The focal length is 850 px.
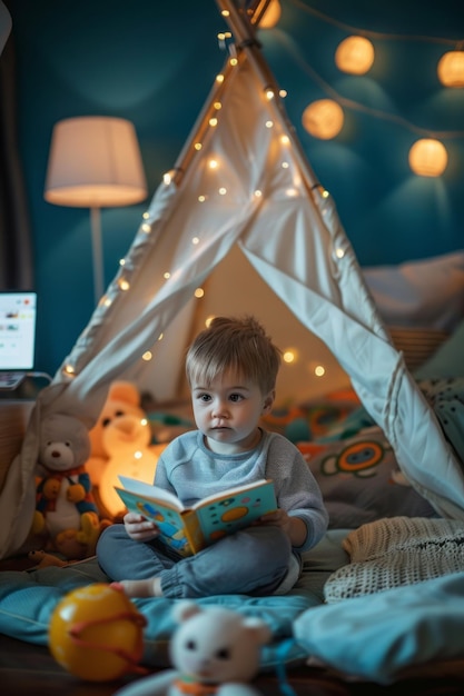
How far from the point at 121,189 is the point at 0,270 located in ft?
2.02

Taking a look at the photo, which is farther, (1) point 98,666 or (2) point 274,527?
(2) point 274,527

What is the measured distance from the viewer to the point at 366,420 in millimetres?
2729

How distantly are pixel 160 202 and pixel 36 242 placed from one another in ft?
4.68

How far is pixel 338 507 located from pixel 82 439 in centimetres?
73

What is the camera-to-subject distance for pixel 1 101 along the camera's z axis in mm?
3604

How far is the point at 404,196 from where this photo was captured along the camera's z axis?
11.4ft

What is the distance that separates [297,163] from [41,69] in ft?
5.71

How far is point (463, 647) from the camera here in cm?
130

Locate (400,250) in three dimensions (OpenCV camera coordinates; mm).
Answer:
(687, -398, 3492)

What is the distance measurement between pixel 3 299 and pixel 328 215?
993 mm

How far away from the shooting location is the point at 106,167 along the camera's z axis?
3.24 meters

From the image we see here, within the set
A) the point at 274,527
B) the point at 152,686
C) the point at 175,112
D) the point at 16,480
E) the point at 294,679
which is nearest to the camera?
the point at 152,686

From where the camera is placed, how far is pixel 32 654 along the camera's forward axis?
1548 millimetres

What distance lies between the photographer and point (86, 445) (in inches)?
92.9

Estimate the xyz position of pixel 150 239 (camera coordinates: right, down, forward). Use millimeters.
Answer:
(-232, -310, 2439)

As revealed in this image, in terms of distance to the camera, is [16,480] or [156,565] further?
[16,480]

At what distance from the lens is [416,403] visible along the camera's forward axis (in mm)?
2164

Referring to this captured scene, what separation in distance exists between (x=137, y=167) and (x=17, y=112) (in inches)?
28.4

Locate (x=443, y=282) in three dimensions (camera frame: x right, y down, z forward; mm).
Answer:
(815, -251, 3293)

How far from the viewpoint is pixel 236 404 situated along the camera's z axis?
1.78m

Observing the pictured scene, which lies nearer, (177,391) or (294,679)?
(294,679)

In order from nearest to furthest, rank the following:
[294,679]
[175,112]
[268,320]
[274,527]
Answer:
[294,679] → [274,527] → [268,320] → [175,112]
